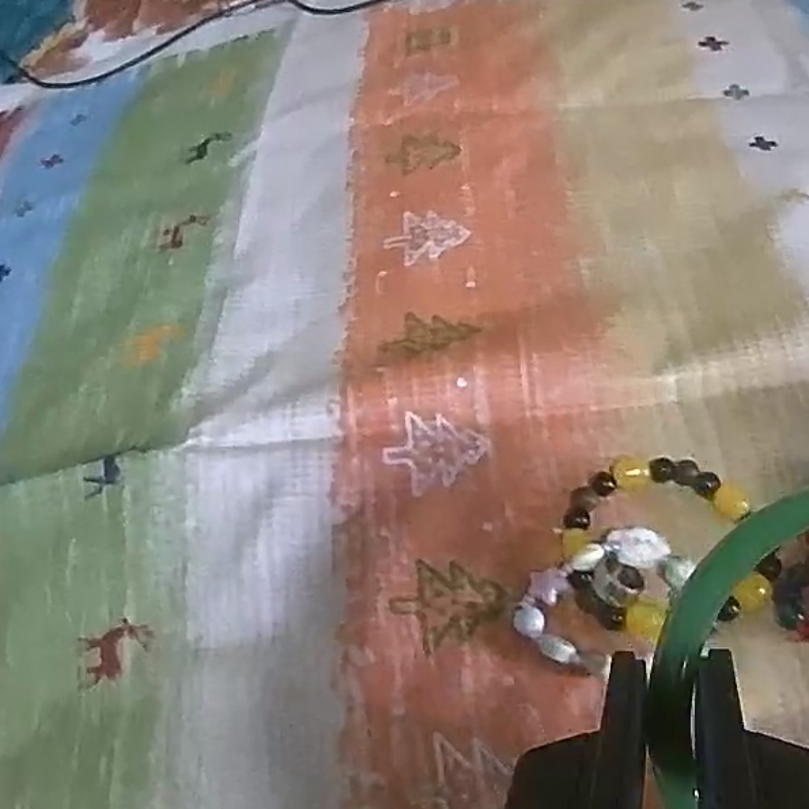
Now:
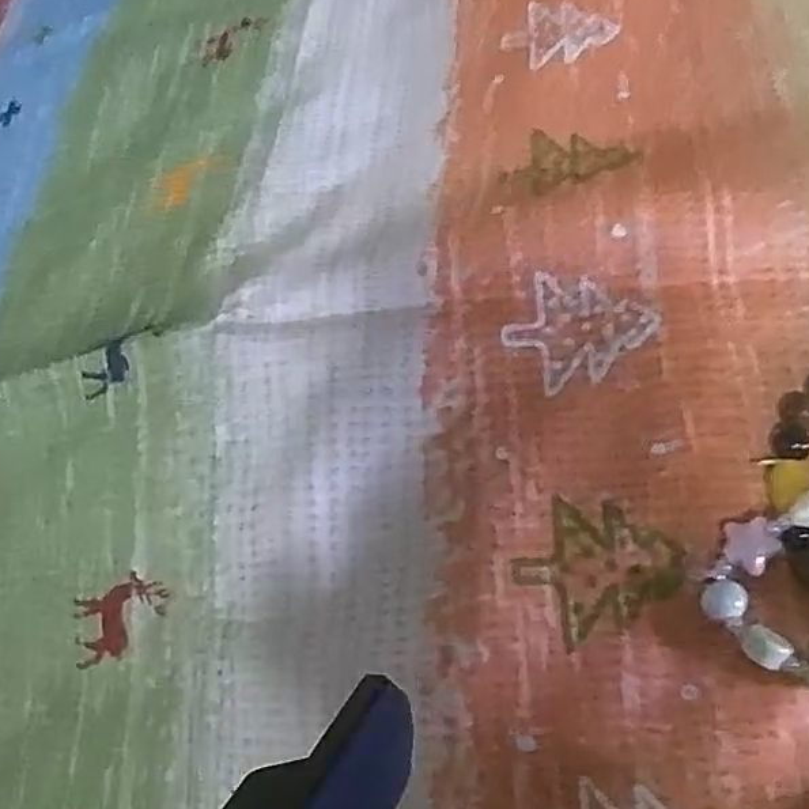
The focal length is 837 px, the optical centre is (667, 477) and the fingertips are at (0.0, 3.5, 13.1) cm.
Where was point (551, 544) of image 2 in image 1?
[416, 589]
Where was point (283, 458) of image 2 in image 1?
[235, 539]
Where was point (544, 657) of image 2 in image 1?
[411, 659]
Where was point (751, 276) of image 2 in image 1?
[554, 411]
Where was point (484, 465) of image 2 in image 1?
[372, 540]
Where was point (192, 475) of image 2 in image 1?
[168, 551]
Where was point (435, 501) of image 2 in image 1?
[340, 564]
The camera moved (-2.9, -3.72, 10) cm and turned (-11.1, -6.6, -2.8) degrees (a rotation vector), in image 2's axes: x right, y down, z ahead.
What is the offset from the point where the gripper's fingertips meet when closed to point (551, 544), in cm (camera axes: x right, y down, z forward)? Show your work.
In image 1: (416, 589)
Lens distortion: small
With the camera's turn undone = (416, 589) rotated by (11.1, 6.6, 2.8) degrees = (518, 416)
Parallax in y = 416 − 544 = -128 px
Pixels from centre = 416 − 477 = -61 px
Depth = (focal length × move down − pixels from centre × move ahead) / parallax = (837 × (-3.72) − (-61) × 10) / (-128) = (-3113.64 − (-610)) / (-128) = -2503.64 / (-128) = 19.6 cm
Right of the camera = (x − centre x) × depth / focal length = (551 − 667) × 19.6 / 837 = -2.7 cm
Down from the camera = (y − centre y) × depth / focal length = (544 − 477) × 19.6 / 837 = 1.6 cm
Offset = (right, down, depth) − fingertips = (-2.7, 1.6, 19.6) − (0.0, 3.5, 13.1) = (-2.7, -1.9, 6.5) cm
Between the fingers? no
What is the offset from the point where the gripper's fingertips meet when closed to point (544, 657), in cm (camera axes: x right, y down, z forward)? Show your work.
In image 1: (411, 659)
Lens distortion: small
With the camera's turn undone = (411, 659) rotated by (11.1, 6.6, 2.8) degrees = (513, 482)
Parallax in y = 482 − 657 = -175 px
Pixels from centre = 482 − 477 = 5 px
Depth = (focal length × move down − pixels from centre × move ahead) / parallax = (837 × (-3.72) − 5 × 10) / (-175) = (-3113.64 − 50) / (-175) = -3163.64 / (-175) = 18.1 cm
Right of the camera = (x − centre x) × depth / focal length = (544 − 667) × 18.1 / 837 = -2.7 cm
Down from the camera = (y − centre y) × depth / focal length = (657 − 477) × 18.1 / 837 = 3.9 cm
Offset = (right, down, depth) − fingertips = (-2.7, 3.9, 18.1) − (0.0, 3.5, 13.1) = (-2.7, 0.4, 5.0) cm
Between the fingers? no
